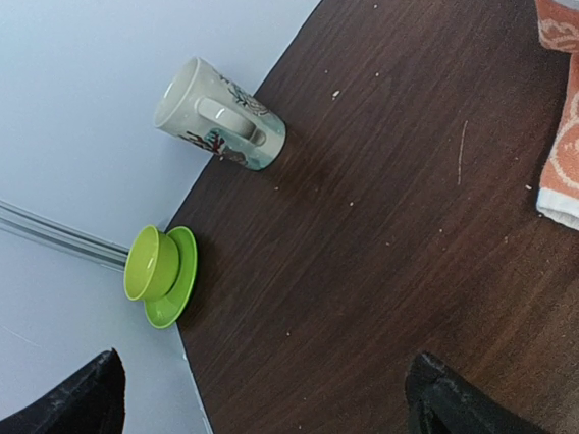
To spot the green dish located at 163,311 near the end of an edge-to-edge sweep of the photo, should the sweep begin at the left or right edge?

right

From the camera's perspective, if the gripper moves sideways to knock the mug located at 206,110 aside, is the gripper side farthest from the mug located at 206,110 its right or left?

right

